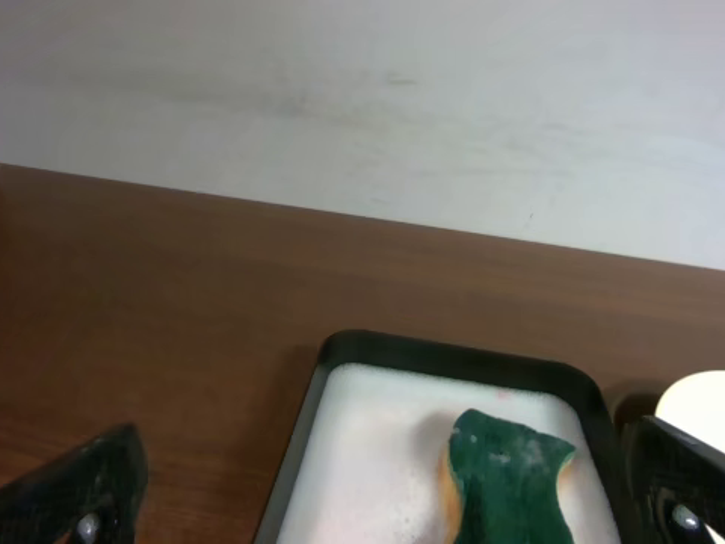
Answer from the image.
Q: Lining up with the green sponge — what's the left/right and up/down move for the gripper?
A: right 6.0 cm, down 13.6 cm
